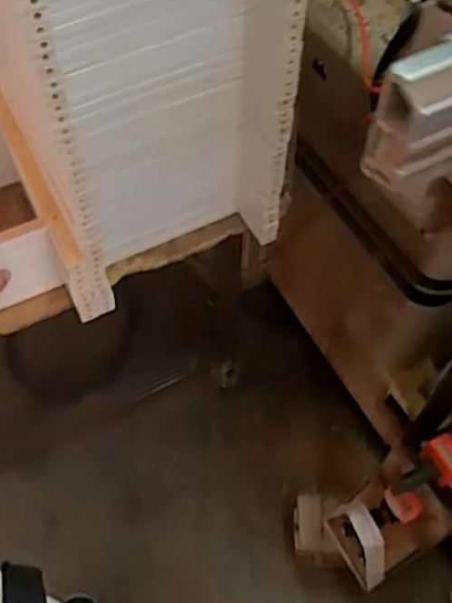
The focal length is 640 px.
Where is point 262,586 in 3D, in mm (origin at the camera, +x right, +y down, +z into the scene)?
(69, 572, 1396)

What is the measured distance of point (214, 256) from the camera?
163.2 cm

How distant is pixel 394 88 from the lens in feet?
1.14

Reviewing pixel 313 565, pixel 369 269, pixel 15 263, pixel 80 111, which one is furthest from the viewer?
pixel 313 565

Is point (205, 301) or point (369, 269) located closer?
point (369, 269)

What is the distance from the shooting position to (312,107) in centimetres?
108.6

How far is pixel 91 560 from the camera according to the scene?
1416mm

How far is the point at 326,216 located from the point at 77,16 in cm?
79.8

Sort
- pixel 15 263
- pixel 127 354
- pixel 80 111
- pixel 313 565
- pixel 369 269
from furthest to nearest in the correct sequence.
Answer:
pixel 127 354
pixel 313 565
pixel 369 269
pixel 15 263
pixel 80 111

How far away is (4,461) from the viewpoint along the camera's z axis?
58.45 inches

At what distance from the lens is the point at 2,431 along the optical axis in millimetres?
1510

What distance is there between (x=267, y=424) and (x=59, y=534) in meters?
0.54

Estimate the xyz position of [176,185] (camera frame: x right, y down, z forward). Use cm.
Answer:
(-7.1, -16.7, 89.8)

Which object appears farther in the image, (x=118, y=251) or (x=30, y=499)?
(x=30, y=499)

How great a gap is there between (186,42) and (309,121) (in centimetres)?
45.5

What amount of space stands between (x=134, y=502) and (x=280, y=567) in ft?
1.10

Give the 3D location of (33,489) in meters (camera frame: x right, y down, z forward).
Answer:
(-0.436, 0.416, 1.468)

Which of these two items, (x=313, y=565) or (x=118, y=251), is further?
(x=313, y=565)

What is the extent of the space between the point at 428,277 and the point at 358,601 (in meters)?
0.73

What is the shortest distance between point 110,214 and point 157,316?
2.544ft

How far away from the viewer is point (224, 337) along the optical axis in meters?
1.66

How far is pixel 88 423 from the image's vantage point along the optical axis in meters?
1.54

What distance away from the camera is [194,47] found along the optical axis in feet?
2.31
